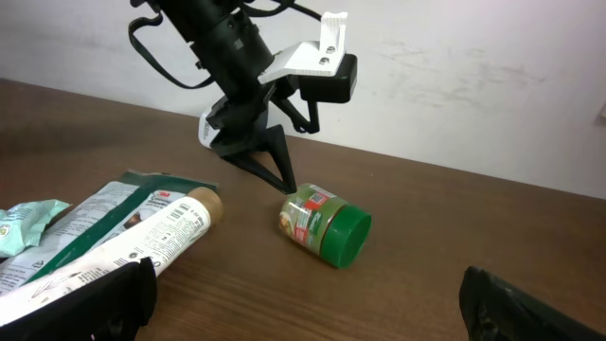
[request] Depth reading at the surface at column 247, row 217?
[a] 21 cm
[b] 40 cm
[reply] b
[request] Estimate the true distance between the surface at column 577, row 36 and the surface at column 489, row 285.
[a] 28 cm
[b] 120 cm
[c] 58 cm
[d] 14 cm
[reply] c
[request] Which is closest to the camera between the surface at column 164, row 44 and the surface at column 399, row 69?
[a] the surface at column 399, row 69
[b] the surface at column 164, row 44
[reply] a
